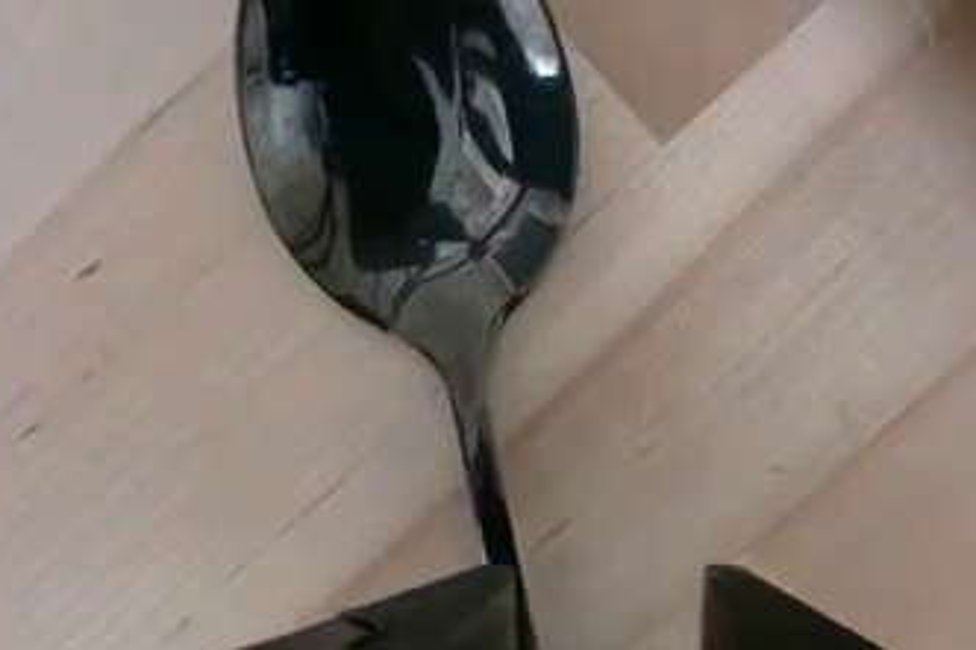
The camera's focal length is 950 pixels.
Tell me whether the spoon at 410,83 is left or right of the end effector.
1. left
2. right
1
In the gripper's frame of reference, is the spoon at 410,83 up or down from the jaws' axis, and how much?
1. 5.7 cm up
2. 5.7 cm down
1
Distance from the jaw tips to the spoon at 410,83 along the approach axis in cm?
0.9 cm
